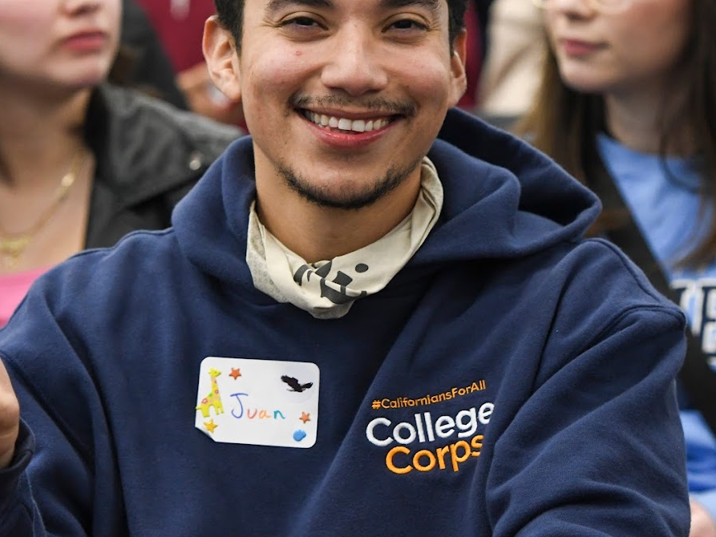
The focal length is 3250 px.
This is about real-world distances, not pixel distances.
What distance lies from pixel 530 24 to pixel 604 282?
6795 mm

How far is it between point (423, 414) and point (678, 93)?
9.93 ft

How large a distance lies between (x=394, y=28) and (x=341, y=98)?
149 mm

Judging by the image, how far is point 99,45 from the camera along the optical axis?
8.10 metres

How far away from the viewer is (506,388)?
15.0ft

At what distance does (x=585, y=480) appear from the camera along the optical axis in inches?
167

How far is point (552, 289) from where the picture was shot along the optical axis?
467 cm

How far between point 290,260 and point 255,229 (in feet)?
0.43

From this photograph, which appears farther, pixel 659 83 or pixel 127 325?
pixel 659 83

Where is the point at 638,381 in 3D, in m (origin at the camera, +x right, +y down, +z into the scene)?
(0.39, 0.16, 4.51)

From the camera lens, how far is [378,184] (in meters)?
4.78

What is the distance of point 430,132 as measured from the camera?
4.80 meters

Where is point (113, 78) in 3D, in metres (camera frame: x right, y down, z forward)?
(-0.68, -0.53, 9.06)

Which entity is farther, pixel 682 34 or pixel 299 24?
pixel 682 34

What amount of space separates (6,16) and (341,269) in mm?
3443

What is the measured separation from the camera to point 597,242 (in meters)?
4.86

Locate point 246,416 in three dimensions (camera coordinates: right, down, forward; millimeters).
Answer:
(-163, 217, 4763)

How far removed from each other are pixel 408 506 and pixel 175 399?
41 centimetres

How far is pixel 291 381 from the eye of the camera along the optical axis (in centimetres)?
479

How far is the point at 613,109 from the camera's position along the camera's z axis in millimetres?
7686

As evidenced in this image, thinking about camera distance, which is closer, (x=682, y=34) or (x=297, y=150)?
(x=297, y=150)
